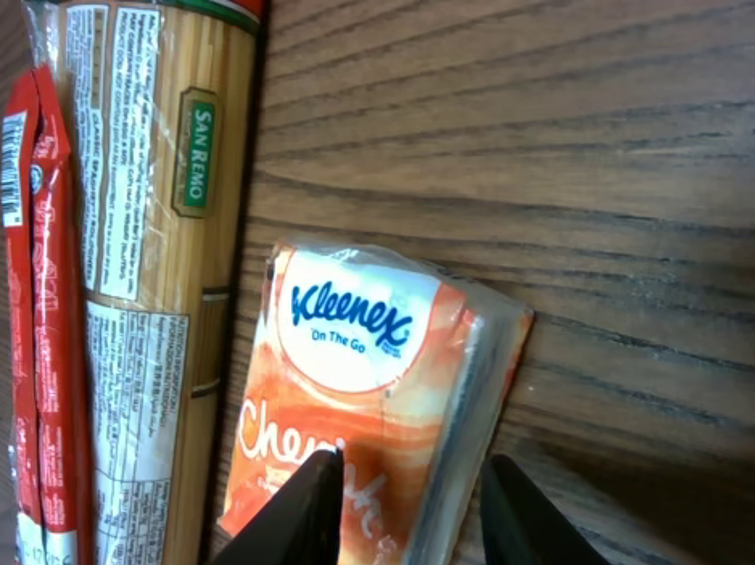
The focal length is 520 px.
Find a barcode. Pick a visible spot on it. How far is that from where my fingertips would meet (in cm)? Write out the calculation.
Where the fingertips would meet: at (414, 479), depth ≈ 9.5 cm
Barcode: at (13, 123), depth ≈ 14.7 cm
Ahead = object depth - fingertip depth = 14.7 - 9.5 = 5.2 cm
Right of the fingertips ≈ -11.4 cm
Down from the fingertips ≈ -8.2 cm
Straight-line distance = √(ahead² + right² + down²) = √(5.2² + (-11.4)² + (-8.2)²) = 15.0 cm
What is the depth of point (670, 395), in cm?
9.4
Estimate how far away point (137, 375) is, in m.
0.14
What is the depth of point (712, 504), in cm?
9.0
